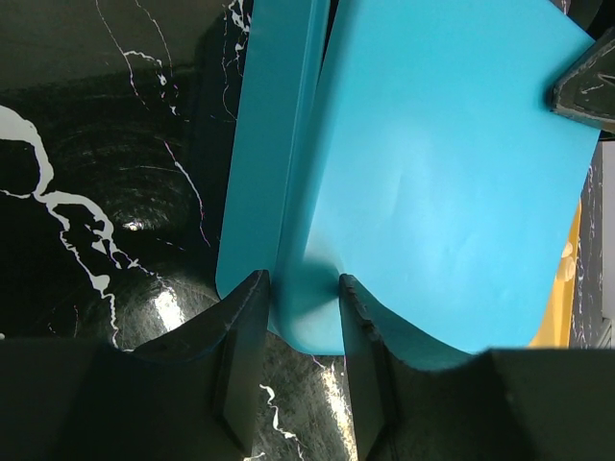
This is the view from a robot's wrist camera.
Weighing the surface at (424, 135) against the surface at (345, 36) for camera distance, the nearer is the surface at (345, 36).
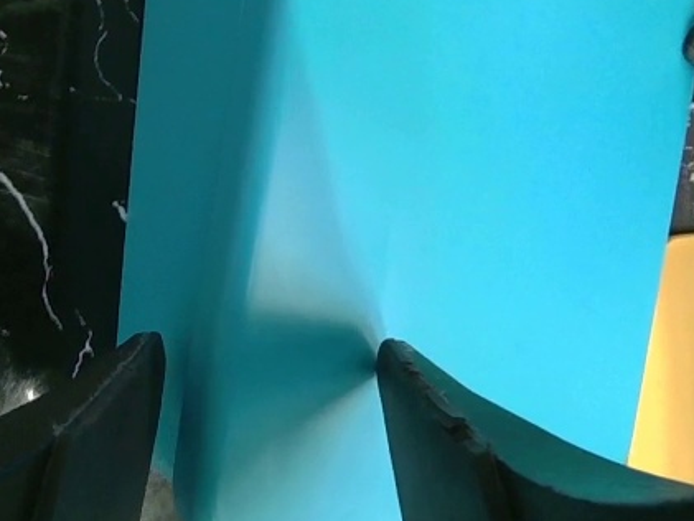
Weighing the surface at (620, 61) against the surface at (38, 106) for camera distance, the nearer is the surface at (38, 106).
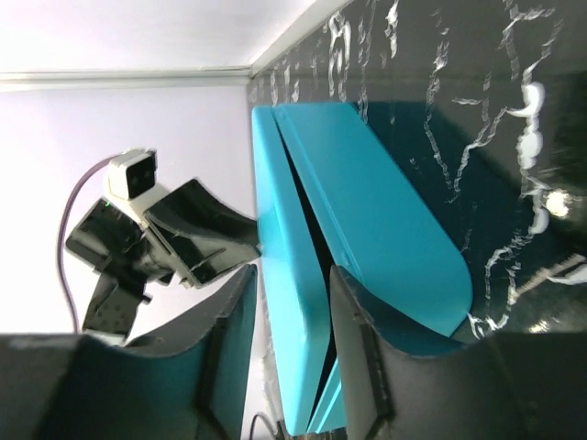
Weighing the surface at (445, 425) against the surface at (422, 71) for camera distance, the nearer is the surface at (445, 425).
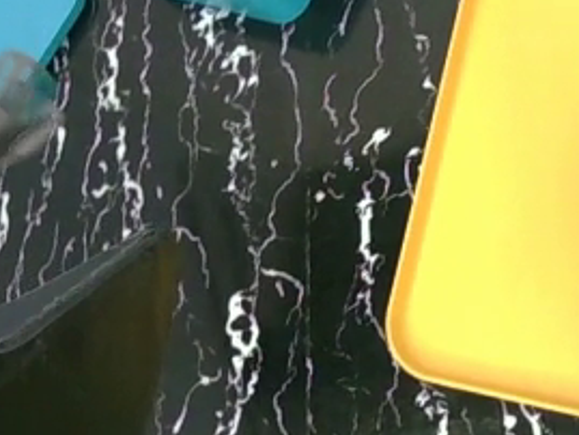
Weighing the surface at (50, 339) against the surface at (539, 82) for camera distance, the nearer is the surface at (50, 339).
